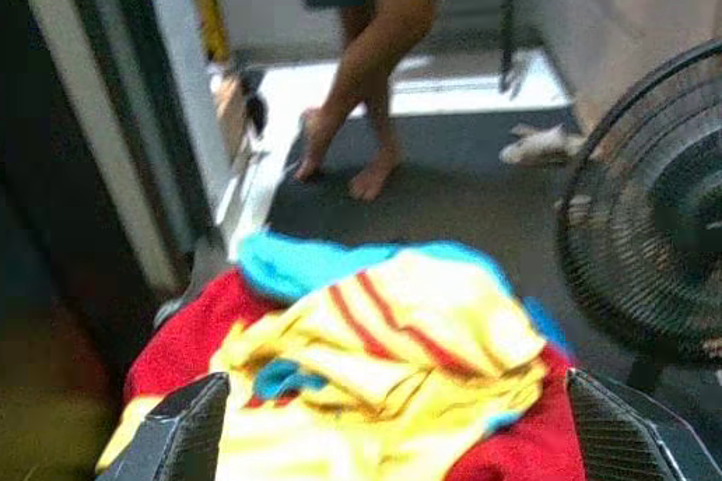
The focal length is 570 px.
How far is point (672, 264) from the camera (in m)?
0.576
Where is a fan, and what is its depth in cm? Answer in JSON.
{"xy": [662, 214], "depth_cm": 55.8}
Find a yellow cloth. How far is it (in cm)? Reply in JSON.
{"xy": [426, 353], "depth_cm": 35.8}
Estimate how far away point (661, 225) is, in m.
0.562
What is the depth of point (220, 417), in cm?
10.7
